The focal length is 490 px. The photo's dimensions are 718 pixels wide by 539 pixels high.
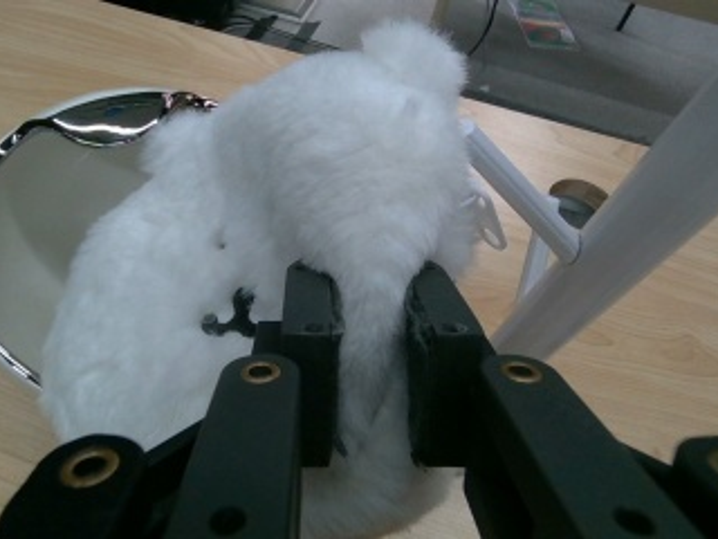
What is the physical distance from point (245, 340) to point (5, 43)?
0.40 m

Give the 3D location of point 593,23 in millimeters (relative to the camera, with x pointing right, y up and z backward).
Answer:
(834, 879, -1800)

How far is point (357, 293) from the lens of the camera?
8.8 centimetres

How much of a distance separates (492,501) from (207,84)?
369mm

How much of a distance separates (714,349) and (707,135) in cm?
25.3

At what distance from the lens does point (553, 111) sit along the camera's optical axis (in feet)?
4.86

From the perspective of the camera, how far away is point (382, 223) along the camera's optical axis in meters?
0.09

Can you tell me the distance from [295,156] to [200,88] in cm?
30.3

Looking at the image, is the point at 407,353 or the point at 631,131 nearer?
the point at 407,353

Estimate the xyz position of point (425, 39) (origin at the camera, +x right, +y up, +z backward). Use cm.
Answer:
(1.4, 4.9, -10.6)

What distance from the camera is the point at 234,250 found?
0.12 metres

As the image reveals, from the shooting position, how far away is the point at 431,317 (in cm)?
7.9

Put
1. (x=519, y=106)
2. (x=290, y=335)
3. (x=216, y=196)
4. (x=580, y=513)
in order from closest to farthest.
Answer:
(x=580, y=513)
(x=290, y=335)
(x=216, y=196)
(x=519, y=106)

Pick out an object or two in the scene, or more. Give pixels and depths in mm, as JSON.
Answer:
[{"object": "fluffy white plush toy", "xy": [319, 189], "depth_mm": 96}, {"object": "white bowl", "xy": [16, 225], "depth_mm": 177}]

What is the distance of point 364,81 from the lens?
10.3 centimetres

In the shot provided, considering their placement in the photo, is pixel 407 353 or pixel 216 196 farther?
pixel 216 196

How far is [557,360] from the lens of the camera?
0.28 metres

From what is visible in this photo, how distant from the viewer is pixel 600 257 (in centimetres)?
13.3
